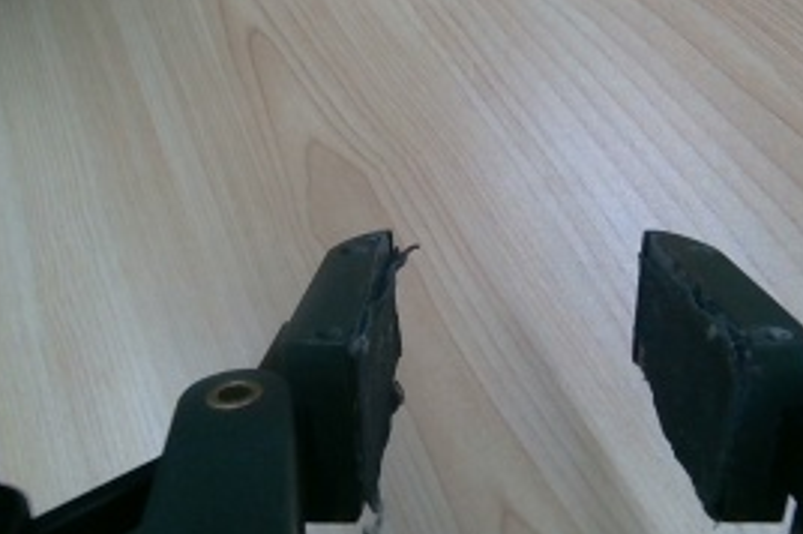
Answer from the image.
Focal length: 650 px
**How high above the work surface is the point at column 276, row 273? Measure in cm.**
~0.0 centimeters

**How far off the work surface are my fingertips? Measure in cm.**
~6.5 centimeters

